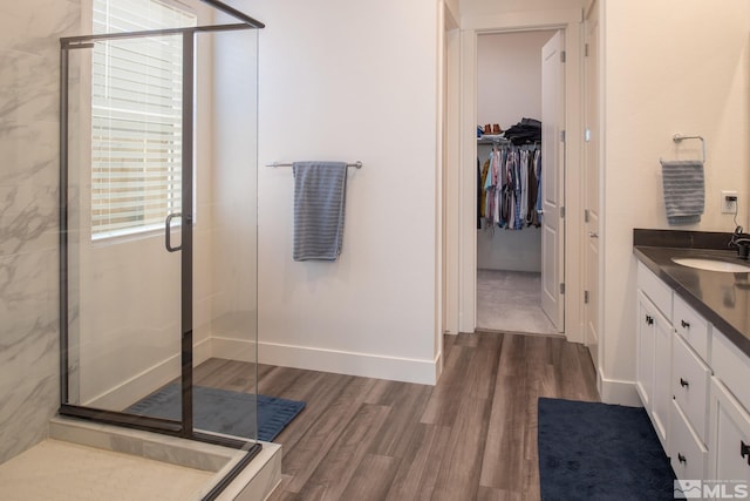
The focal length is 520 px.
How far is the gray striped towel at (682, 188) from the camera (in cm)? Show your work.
Endpoints: (682, 160), (685, 225)
Real size ≈ 32.8 cm
Size in pixels = √((685 - 682)² + (225 - 160)²) = 65 px
Distance = focal length · real size / size in pixels = 520 · 32.8 / 65 = 262.4 cm
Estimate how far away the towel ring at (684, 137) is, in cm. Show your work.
Endpoints: (672, 135), (706, 158)
Real size ≈ 20.3 cm
Size in pixels = √((706 - 672)² + (158 - 135)²) = 41 px
Distance = focal length · real size / size in pixels = 520 · 20.3 / 41 = 257.5 cm
